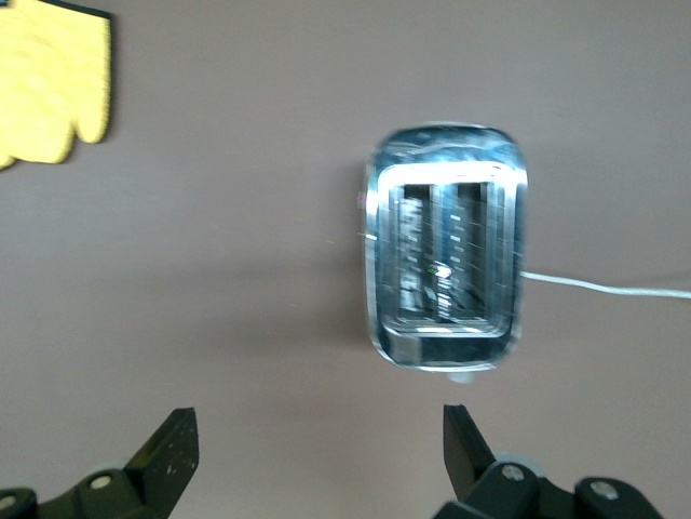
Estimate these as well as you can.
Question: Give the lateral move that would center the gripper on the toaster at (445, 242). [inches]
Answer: 4.4 inches right

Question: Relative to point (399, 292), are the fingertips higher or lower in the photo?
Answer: lower

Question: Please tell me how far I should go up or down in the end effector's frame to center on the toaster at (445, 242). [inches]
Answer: 1.9 inches up

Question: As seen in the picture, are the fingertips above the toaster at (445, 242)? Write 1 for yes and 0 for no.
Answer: 0

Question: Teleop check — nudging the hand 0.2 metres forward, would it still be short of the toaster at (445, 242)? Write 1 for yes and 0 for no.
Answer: 1

